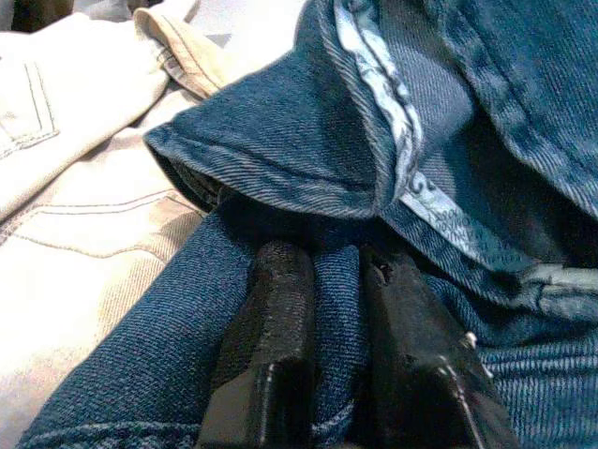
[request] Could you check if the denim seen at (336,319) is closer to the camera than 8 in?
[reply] yep
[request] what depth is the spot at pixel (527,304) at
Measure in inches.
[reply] 3.3 in
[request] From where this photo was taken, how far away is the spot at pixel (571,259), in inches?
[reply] 3.3 in
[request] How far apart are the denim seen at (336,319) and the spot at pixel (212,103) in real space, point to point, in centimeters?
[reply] 5.9 cm
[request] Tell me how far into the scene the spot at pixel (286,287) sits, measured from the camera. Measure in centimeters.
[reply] 7.6 cm
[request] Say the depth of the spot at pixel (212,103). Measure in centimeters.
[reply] 9.3 cm
